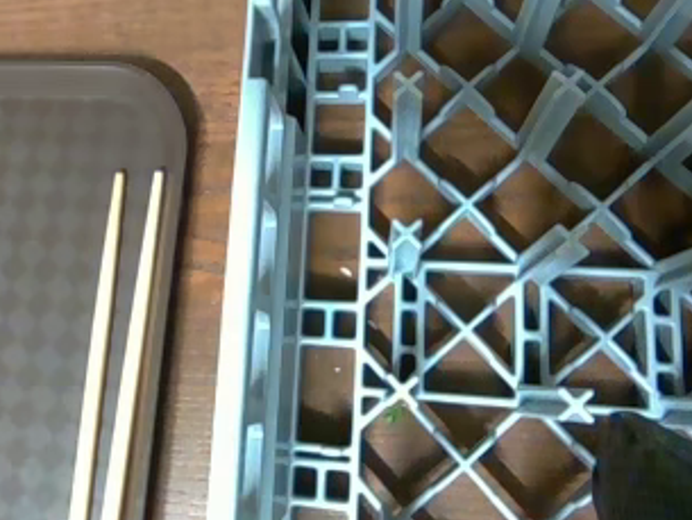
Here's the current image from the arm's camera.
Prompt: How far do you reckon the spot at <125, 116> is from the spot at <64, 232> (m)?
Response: 0.07 m

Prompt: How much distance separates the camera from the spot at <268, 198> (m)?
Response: 0.27 m

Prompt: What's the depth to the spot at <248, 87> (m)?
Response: 0.26 m

